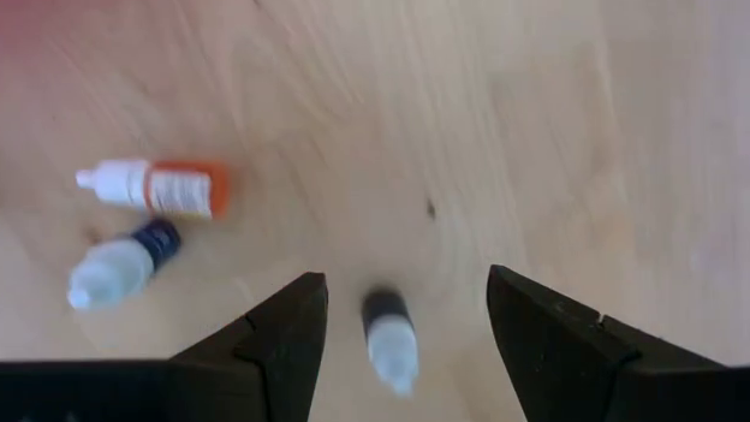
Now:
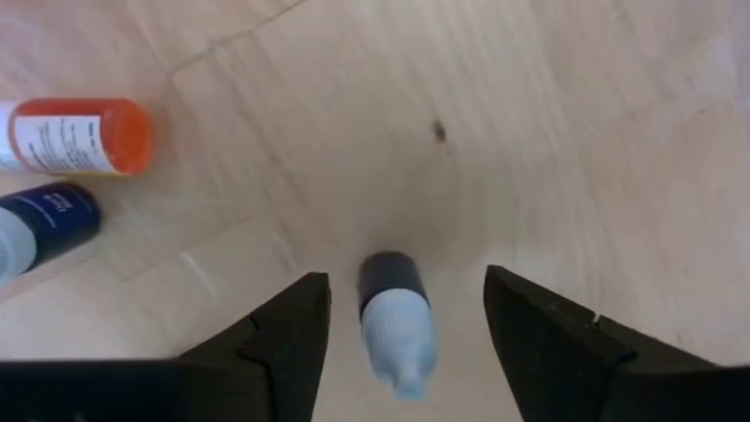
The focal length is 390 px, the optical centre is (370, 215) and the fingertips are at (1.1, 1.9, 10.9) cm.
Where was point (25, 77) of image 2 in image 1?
[144, 142]
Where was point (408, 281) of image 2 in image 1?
[398, 310]
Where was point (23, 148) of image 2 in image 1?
[152, 195]
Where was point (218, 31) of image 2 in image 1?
[285, 127]
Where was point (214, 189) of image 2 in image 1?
[266, 232]
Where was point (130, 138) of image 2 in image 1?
[218, 192]
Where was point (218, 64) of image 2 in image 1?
[283, 148]
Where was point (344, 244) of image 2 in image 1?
[353, 279]
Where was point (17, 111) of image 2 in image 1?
[150, 168]
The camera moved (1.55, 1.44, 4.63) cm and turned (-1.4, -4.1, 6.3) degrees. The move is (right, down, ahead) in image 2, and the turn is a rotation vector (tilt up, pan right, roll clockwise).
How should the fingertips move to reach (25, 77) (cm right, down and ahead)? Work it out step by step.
In image 1: (144, 142)
Lens distortion: small
With the camera's turn undone = (144, 142) rotated by (1.4, 4.1, -6.3) degrees = (172, 158)
Disparity in x = 172 - 25 = 147 px
Pixels from centre = 172 - 370 = -198 px
Depth = (focal length · move right - pixels from centre · move ahead) / disparity = (390 · 1.55 - (-198) · 4.63) / 147 = (604.5 - (-916.74)) / 147 = 1521.24 / 147 = 10.3 cm
Right of the camera = (x - centre x) · depth / focal length = (25 - 370) · 10.3 / 390 = -9.1 cm
Down from the camera = (y - centre y) · depth / focal length = (77 - 215) · 10.3 / 390 = -3.6 cm
Offset = (right, down, depth) - fingertips = (-9.1, -3.6, 10.3) - (1.1, 1.9, 10.9) = (-10.2, -5.5, -0.6) cm
Between the fingers? no
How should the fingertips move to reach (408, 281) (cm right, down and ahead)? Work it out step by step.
In image 1: (398, 310)
Lens distortion: small
With the camera's turn undone = (398, 310) rotated by (1.4, 4.1, -6.3) degrees = (436, 296)
Disparity in x = 436 - 408 = 28 px
Pixels from centre = 436 - 370 = 66 px
Depth = (focal length · move right - pixels from centre · move ahead) / disparity = (390 · 1.55 - 66 · 4.63) / 28 = (604.5 - 305.58) / 28 = 298.92 / 28 = 10.7 cm
Right of the camera = (x - centre x) · depth / focal length = (408 - 370) · 10.7 / 390 = 1.0 cm
Down from the camera = (y - centre y) · depth / focal length = (281 - 215) · 10.7 / 390 = 1.8 cm
Offset = (right, down, depth) - fingertips = (1.0, 1.8, 10.7) - (1.1, 1.9, 10.9) = (-0.1, -0.1, -0.2) cm
Between the fingers? yes
